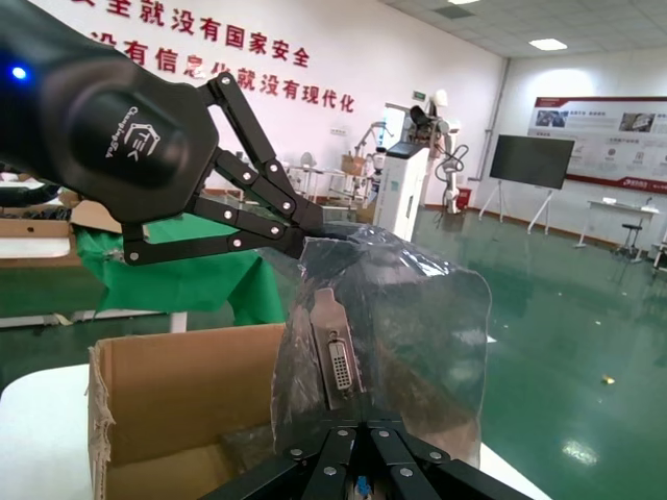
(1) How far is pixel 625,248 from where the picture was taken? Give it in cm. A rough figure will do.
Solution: 589 centimeters
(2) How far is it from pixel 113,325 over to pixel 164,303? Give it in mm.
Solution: 1082 millimeters
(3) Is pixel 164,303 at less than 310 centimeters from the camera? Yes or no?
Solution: Yes
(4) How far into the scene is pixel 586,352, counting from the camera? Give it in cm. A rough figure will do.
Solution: 274 centimeters
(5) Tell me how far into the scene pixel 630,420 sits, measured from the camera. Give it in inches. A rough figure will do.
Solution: 80 inches
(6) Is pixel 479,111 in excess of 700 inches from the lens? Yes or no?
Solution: No
